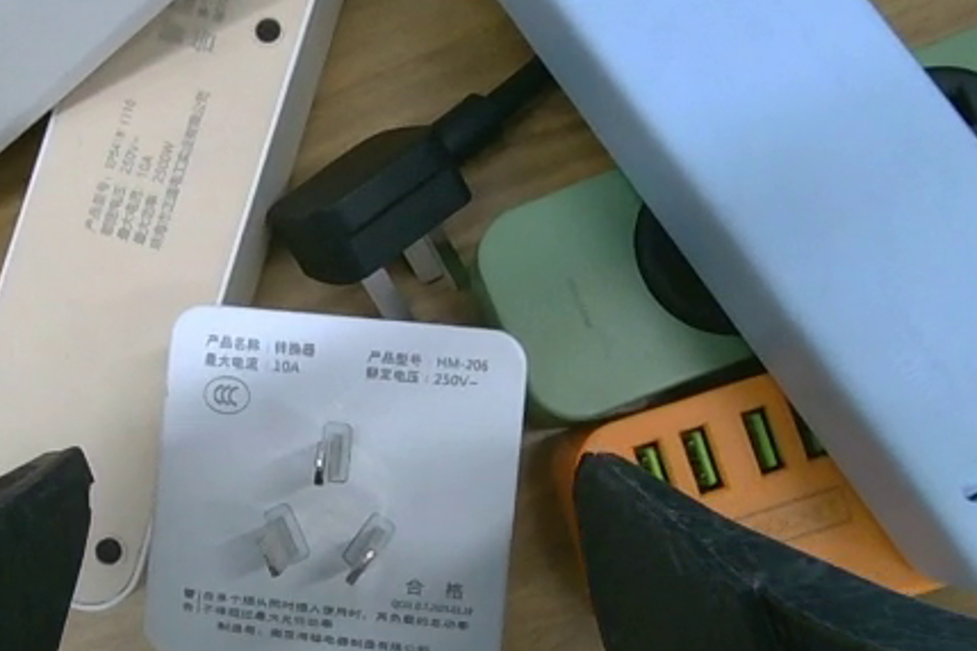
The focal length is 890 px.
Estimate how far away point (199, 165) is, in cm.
18.1
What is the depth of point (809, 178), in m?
0.144
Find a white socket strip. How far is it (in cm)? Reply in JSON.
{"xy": [165, 162], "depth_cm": 18.2}
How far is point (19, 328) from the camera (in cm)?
18.2
